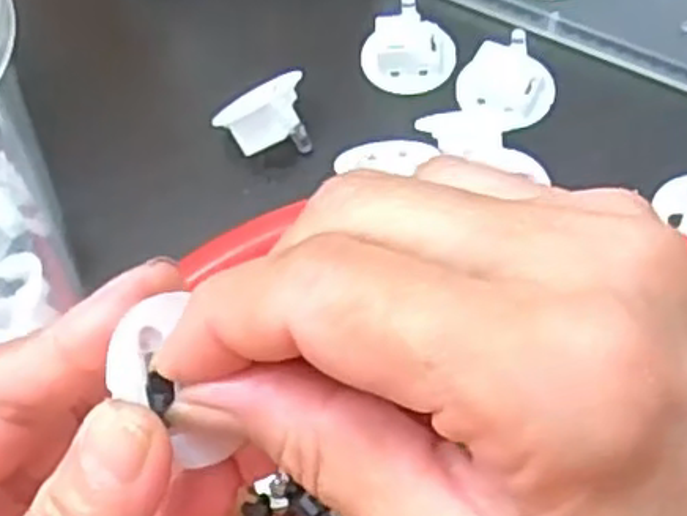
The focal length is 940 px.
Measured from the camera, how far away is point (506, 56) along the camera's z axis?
1.039 feet

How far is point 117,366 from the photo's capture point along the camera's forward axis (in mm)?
174

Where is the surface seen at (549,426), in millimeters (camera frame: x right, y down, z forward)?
(28, 23, 126)

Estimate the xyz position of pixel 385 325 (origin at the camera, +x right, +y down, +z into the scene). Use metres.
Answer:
(0.006, 0.010, 0.137)

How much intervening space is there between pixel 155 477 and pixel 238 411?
0.018 m

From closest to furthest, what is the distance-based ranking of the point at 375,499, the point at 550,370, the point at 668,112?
the point at 550,370 < the point at 375,499 < the point at 668,112

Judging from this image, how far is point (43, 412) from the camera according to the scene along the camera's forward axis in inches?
7.24

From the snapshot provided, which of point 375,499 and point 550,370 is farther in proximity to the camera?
point 375,499

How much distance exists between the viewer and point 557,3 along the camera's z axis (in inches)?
13.22

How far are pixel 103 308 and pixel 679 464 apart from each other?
0.350ft

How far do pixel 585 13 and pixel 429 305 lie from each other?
0.231m

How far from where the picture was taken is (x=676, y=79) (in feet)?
1.043

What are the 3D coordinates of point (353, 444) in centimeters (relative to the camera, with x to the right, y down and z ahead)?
(0.2, 3.2, 16.3)

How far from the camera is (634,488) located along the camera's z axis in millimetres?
132

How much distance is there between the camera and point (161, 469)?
0.166 m

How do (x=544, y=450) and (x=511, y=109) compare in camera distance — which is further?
(x=511, y=109)

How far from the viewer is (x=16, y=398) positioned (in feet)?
0.603

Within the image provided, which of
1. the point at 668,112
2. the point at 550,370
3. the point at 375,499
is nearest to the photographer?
the point at 550,370

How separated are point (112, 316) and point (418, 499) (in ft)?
0.218

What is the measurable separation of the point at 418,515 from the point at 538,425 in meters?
0.040

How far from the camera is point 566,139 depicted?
1.047ft

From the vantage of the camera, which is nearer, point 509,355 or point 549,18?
point 509,355
